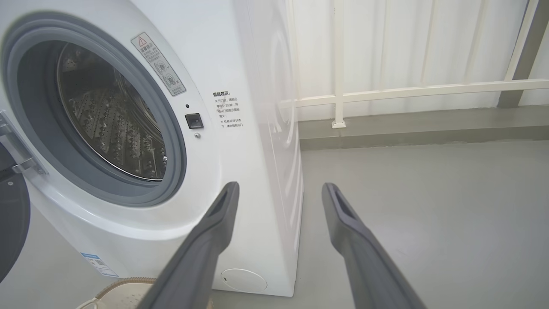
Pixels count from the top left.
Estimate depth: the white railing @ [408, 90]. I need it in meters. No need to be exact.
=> roughly 0.90 m
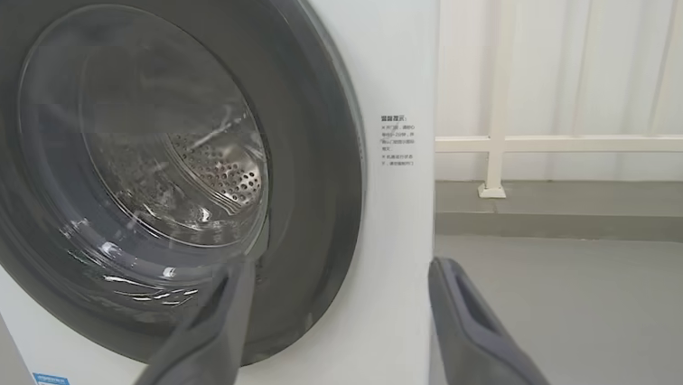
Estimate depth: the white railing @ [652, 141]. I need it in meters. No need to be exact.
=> roughly 1.07 m
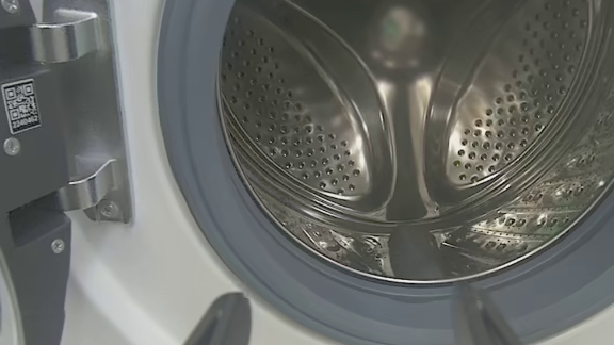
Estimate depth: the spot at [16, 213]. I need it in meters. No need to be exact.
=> roughly 0.24 m
